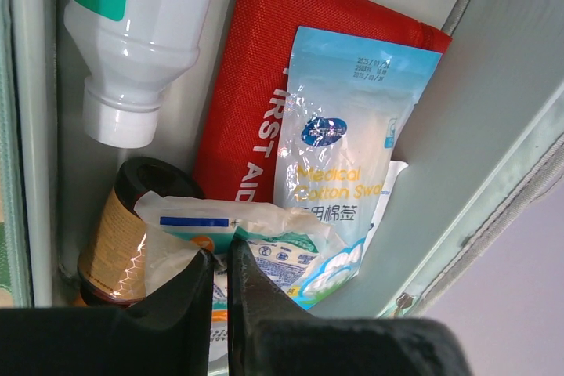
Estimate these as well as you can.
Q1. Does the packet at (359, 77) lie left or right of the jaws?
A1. right

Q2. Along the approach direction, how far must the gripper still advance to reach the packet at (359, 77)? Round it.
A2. Looks like 3in.

